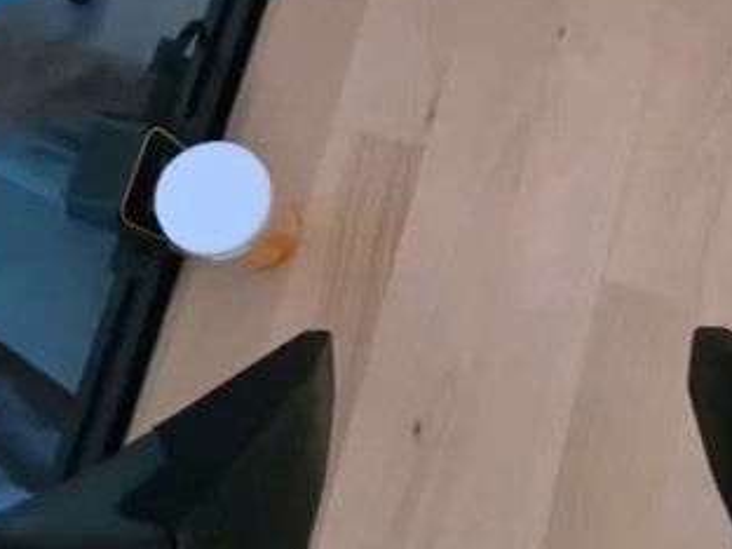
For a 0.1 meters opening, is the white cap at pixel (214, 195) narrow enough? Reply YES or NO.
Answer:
YES
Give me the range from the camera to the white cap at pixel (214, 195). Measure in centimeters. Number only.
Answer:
29.3
